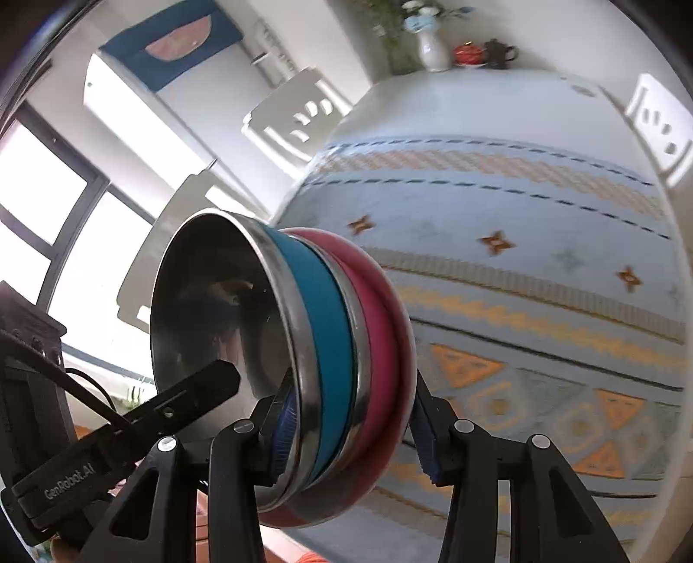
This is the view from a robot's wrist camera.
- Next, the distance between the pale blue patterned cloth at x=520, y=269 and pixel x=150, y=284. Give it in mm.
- approx 624 mm
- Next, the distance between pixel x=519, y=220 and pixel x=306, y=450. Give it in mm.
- approx 360 mm
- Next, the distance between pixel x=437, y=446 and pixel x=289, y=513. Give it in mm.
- approx 73 mm
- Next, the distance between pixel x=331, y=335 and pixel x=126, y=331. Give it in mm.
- approx 2015 mm
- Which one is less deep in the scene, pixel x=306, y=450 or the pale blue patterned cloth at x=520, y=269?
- I'd say pixel x=306, y=450.
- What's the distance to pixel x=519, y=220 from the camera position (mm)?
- 289 mm, roughly.
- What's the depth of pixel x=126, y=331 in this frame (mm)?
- Its depth is about 1364 mm.
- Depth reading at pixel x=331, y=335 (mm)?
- Approximately 78 mm.
